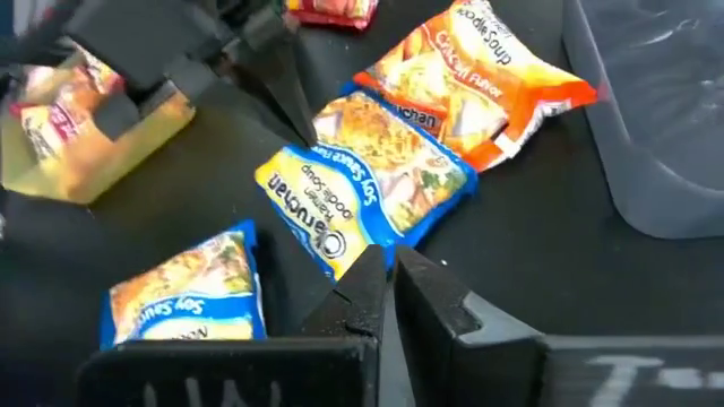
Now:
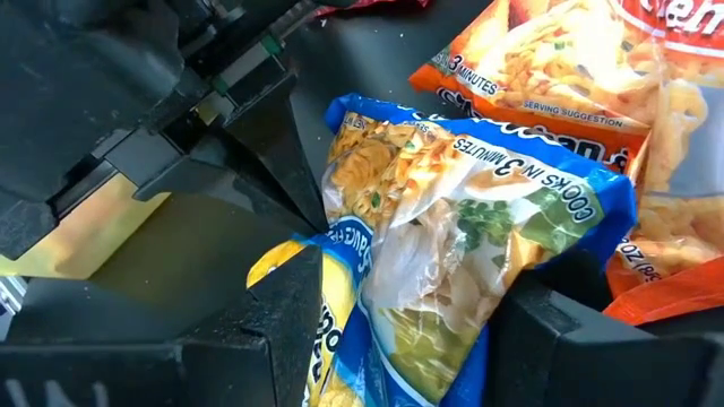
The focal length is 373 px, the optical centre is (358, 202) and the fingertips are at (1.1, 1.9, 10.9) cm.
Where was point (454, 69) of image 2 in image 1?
[376, 76]
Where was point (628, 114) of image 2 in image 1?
[442, 105]
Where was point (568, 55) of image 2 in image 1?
[424, 78]
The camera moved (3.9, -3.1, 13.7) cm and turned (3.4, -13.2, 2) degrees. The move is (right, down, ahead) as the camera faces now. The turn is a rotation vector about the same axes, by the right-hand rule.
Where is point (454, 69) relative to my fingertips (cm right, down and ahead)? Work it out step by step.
In image 1: (376, 76)
Lens distortion: small, but the shift is too small to rely on once the turn is undone
Depth by eye ≈ 13.1 cm
Right of the camera = (x - centre x) * depth / focal length = (454 - 358) * 13.1 / 373 = 3.4 cm
Down from the camera = (y - centre y) * depth / focal length = (69 - 202) * 13.1 / 373 = -4.7 cm
Offset = (right, down, depth) - fingertips = (3.4, -4.7, 13.1) - (1.1, 1.9, 10.9) = (2.3, -6.6, 2.2) cm
Is that point where the fingertips would close? no
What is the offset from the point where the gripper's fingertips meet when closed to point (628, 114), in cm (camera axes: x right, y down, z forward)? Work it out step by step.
In image 1: (442, 105)
Lens distortion: small
Without the rotation = (442, 105) rotated by (-3.4, 13.2, -2) degrees = (534, 117)
Parallax in x = 534 - 628 = -94 px
Pixels from centre = 534 - 358 = 176 px
Depth = (focal length * move right - pixels from centre * move ahead) / parallax = (373 * 3.9 - 176 * 13.7) / (-94) = (1454.7 - 2411.2) / (-94) = -956.5 / (-94) = 10.2 cm
Right of the camera = (x - centre x) * depth / focal length = (628 - 358) * 10.2 / 373 = 7.4 cm
Down from the camera = (y - centre y) * depth / focal length = (114 - 202) * 10.2 / 373 = -2.4 cm
Offset = (right, down, depth) - fingertips = (7.4, -2.4, 10.2) - (1.1, 1.9, 10.9) = (6.3, -4.3, -0.7) cm
Is that point where the fingertips would close? no
